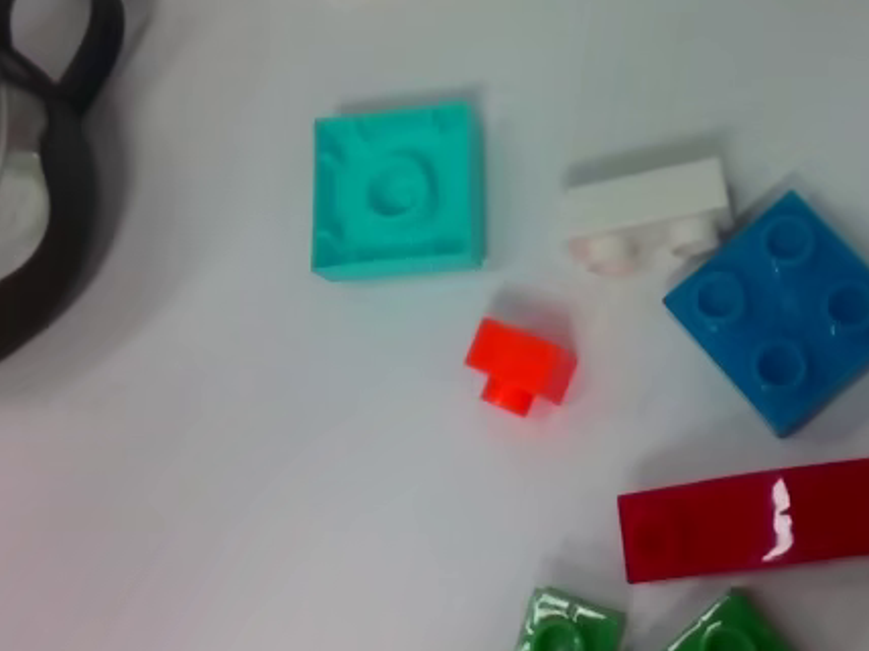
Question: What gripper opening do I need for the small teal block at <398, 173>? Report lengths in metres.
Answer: Somewhere near 0.033 m.

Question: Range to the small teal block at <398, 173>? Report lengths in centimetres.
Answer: The small teal block at <398, 173> sits about 24.3 cm away.

